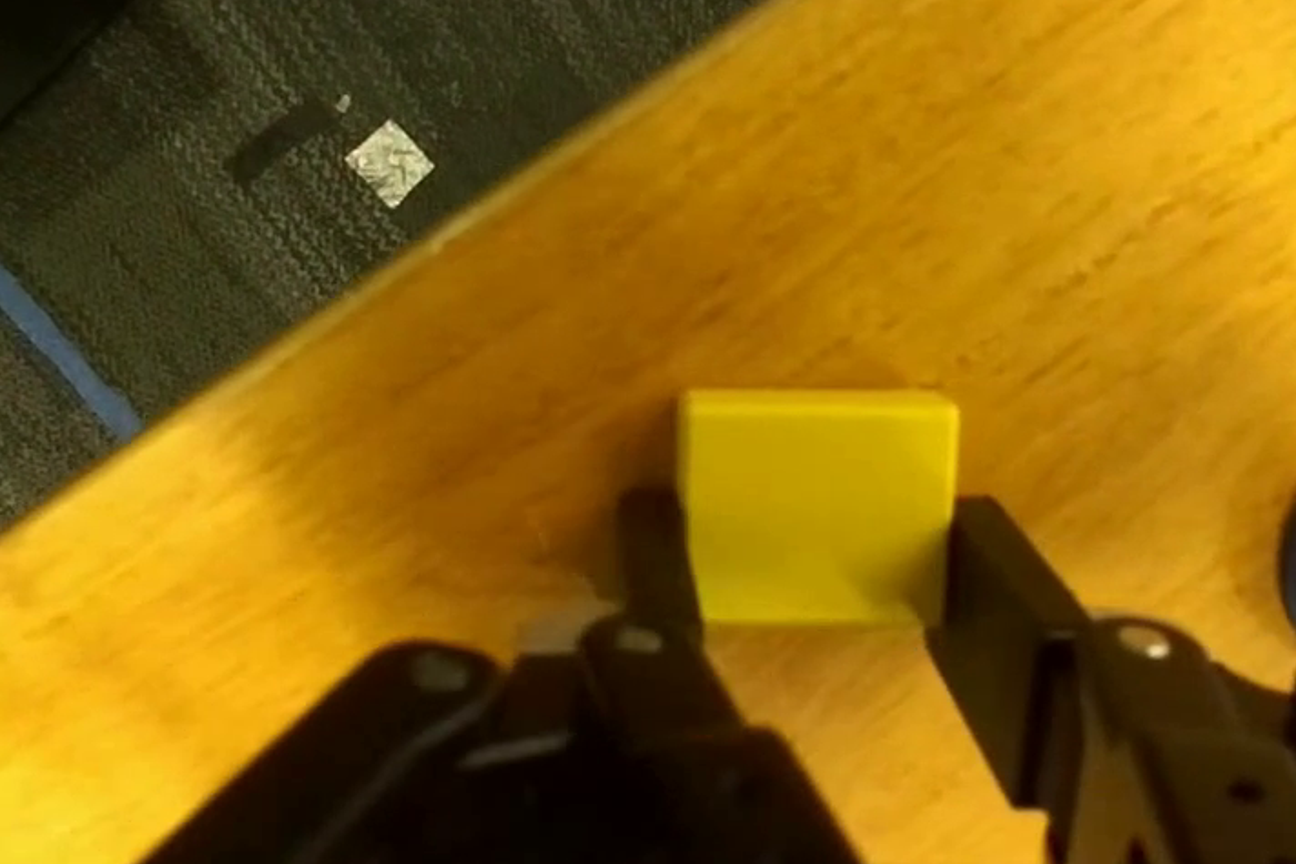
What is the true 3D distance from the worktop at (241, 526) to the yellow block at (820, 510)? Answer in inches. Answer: approximately 2.8 in
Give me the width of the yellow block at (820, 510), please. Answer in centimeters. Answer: approximately 3.2 cm
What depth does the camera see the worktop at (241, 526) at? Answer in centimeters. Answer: approximately 16.6 cm
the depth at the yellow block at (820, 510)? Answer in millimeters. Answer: approximately 156 mm
